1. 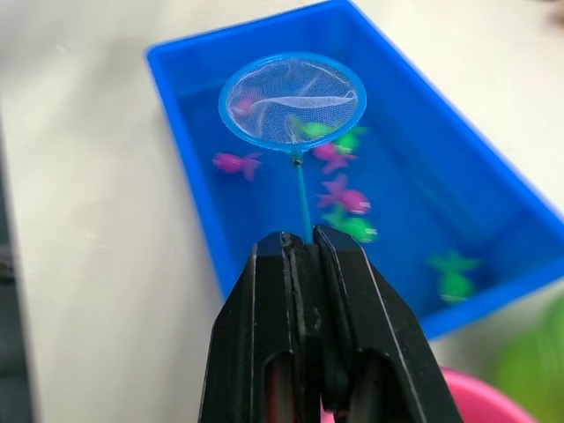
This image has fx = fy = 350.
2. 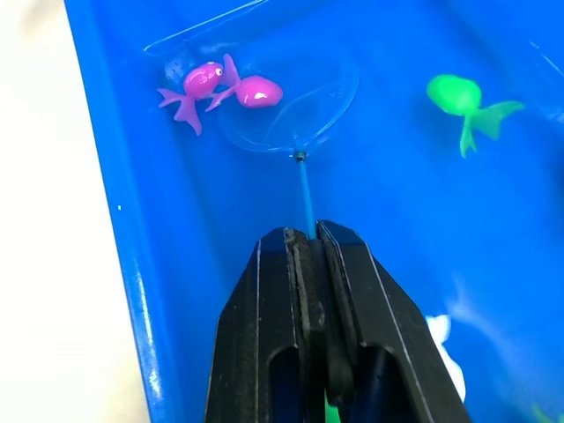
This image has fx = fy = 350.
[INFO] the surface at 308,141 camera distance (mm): 159
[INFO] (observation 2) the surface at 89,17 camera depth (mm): 139
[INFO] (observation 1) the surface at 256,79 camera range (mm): 189
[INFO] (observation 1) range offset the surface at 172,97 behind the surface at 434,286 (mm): 37
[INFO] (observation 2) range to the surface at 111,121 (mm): 126
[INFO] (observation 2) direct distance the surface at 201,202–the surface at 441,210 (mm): 104
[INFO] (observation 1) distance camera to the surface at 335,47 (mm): 310
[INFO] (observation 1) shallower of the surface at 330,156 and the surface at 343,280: surface at 343,280
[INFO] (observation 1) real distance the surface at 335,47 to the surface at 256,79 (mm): 155
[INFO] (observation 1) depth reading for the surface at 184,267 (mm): 250
